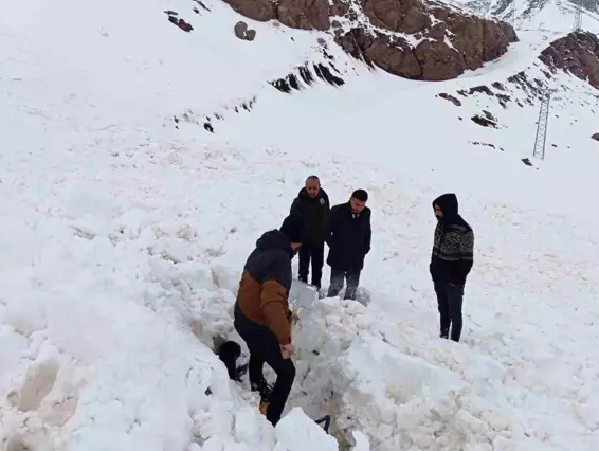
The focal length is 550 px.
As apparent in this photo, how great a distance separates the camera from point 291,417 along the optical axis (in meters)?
3.78

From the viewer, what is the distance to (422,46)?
35565 millimetres

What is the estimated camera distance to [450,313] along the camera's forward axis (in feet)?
20.8

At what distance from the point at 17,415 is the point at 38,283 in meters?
1.37

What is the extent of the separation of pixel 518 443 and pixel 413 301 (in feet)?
11.4

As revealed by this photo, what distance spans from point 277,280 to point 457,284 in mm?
2786

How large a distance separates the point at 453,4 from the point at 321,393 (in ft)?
134

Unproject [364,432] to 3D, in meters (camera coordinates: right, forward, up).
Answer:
(0.57, 4.73, -1.80)

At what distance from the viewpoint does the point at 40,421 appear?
11.0ft

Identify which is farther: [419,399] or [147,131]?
[147,131]

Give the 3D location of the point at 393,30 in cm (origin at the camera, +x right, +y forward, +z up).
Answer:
(615, 3573, 1281)

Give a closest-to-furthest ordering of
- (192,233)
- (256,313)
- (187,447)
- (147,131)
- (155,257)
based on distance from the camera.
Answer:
(187,447) < (256,313) < (155,257) < (192,233) < (147,131)

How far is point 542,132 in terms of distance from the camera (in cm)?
3008

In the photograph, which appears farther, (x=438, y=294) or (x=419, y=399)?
(x=438, y=294)

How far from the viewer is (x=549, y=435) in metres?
4.66

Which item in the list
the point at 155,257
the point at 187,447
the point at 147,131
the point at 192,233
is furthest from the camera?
the point at 147,131

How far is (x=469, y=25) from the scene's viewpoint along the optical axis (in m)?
38.3

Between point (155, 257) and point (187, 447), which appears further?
point (155, 257)

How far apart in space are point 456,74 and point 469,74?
3.85 feet

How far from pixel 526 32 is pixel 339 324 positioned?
53635 millimetres

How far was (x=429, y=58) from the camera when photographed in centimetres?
3546

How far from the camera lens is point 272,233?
14.2 ft

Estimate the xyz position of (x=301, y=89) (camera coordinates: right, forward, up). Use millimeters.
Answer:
(73, 24581, 6120)
